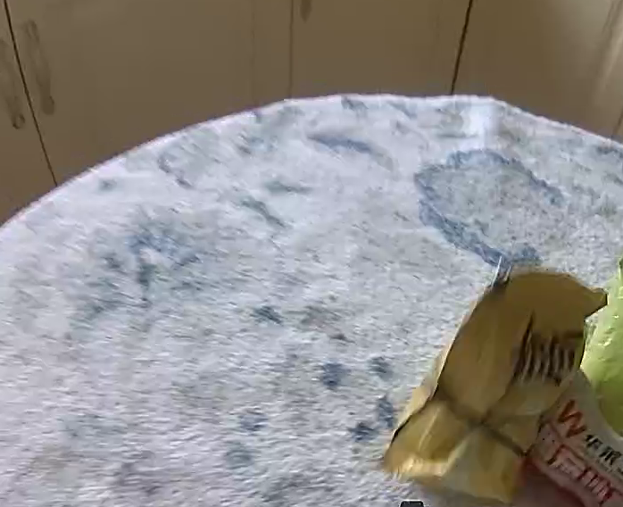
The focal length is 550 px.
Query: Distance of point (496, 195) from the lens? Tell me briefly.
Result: About 242 millimetres from the camera.
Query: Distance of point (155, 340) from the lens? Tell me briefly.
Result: About 191 millimetres from the camera.
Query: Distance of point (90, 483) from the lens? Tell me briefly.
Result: About 154 millimetres from the camera.
